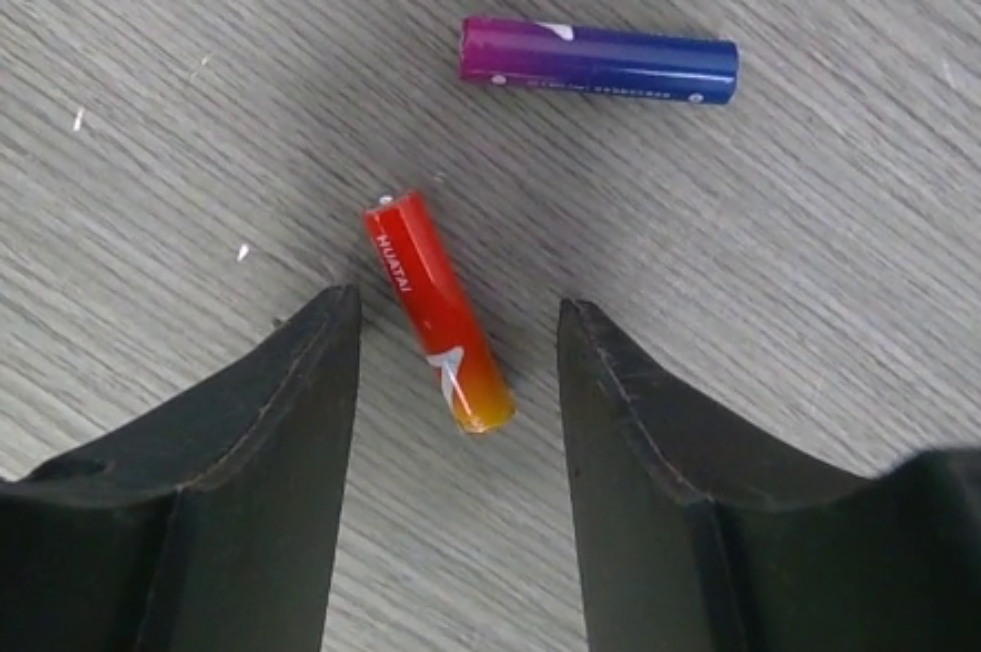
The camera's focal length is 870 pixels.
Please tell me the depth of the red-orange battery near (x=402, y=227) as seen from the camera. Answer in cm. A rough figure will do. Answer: Around 14 centimetres.
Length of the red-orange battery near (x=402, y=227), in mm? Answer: Around 42 millimetres.
